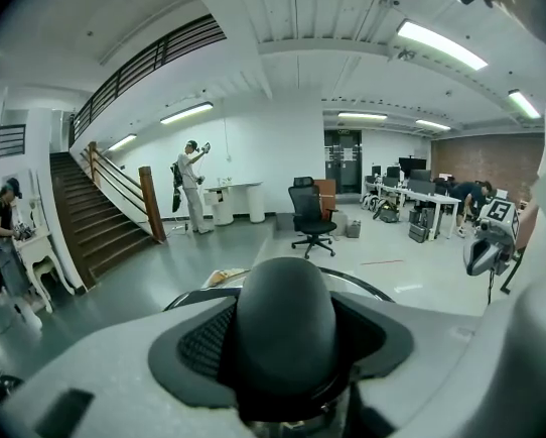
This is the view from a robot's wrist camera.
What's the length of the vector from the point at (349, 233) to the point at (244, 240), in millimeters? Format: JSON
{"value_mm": 1823}
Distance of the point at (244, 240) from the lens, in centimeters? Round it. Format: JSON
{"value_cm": 217}
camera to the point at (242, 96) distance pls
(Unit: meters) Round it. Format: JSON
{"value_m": 2.62}
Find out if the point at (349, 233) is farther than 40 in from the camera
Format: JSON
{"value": true}
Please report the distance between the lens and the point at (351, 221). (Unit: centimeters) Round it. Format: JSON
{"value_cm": 260}
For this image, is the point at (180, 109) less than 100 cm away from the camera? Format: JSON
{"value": false}
